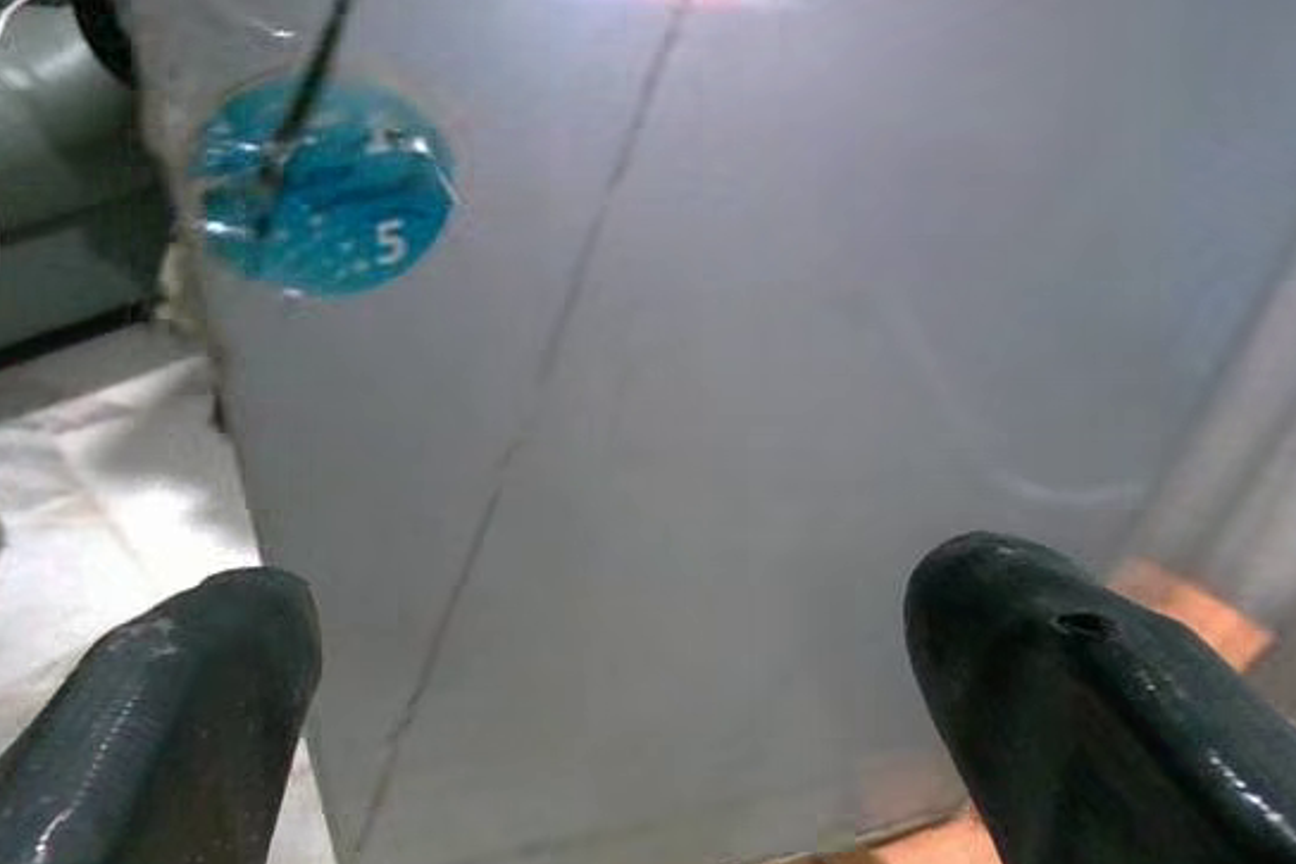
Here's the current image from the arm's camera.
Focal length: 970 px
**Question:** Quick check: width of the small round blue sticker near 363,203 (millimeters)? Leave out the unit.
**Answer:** 71

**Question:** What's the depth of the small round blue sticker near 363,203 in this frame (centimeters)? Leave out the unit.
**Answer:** 28.0

